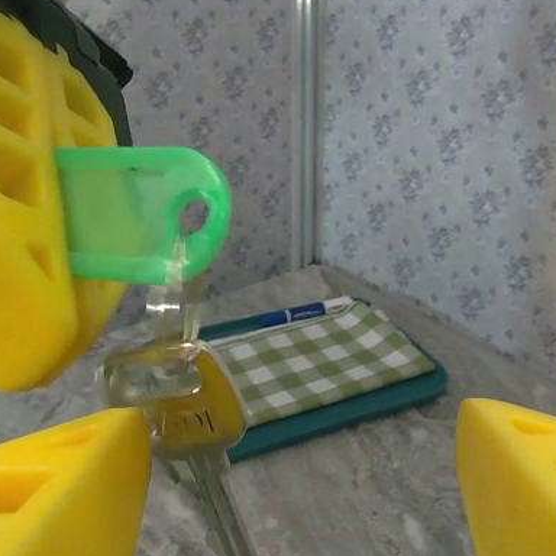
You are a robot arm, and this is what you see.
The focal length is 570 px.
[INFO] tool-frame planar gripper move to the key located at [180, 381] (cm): 2 to the left, then 1 up
